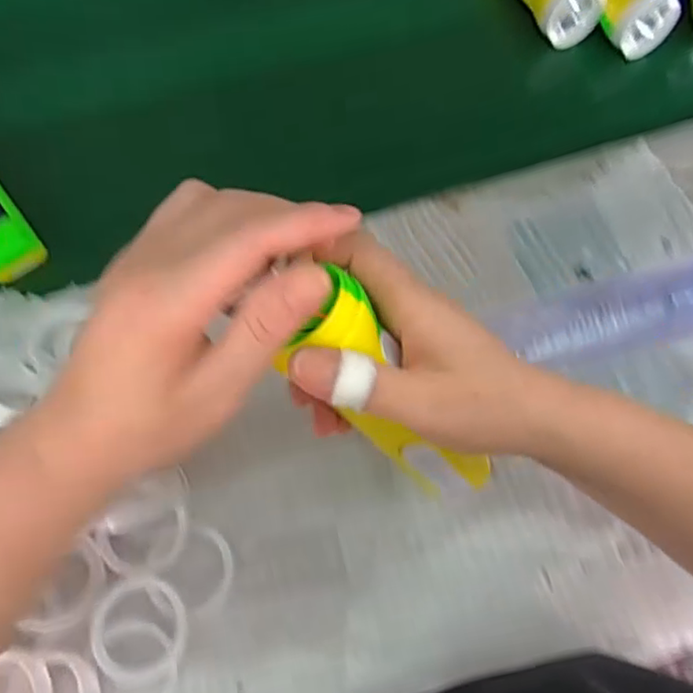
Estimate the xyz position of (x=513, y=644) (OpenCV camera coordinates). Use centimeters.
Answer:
(9.7, 17.4, 36.5)

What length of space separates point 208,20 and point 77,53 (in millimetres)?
126

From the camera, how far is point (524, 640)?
36.7 centimetres

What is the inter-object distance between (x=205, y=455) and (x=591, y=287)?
0.296 m

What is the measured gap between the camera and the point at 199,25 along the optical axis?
0.584 metres

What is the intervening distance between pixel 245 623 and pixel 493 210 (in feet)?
1.084

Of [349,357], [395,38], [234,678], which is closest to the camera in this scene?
[349,357]

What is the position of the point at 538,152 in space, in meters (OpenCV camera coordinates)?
(0.172, -0.174, 0.558)

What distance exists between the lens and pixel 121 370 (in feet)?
0.706

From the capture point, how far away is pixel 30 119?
0.571 metres

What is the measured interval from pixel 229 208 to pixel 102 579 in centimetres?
24.7

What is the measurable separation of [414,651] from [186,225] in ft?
0.917

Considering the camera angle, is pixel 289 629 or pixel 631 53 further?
pixel 631 53

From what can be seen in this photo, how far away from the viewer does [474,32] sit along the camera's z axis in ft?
1.802

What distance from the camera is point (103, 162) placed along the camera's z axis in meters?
0.599

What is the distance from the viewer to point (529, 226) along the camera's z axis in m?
0.463

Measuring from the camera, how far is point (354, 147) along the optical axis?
24.03 inches

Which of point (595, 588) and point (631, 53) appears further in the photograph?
point (631, 53)

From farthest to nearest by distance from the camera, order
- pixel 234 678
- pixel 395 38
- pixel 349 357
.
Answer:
pixel 395 38, pixel 234 678, pixel 349 357

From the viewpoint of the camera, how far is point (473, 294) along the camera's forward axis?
17.66 inches

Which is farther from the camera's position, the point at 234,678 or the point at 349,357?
the point at 234,678

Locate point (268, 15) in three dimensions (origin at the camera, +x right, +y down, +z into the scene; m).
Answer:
(-0.075, -0.317, 0.586)

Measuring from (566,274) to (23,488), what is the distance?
0.382 meters
